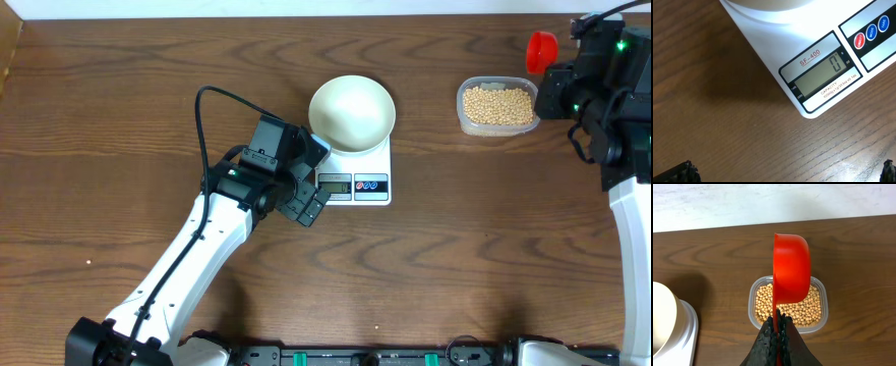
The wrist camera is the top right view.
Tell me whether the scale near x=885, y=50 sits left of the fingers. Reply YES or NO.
NO.
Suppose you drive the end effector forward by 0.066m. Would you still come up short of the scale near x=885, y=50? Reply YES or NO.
YES.
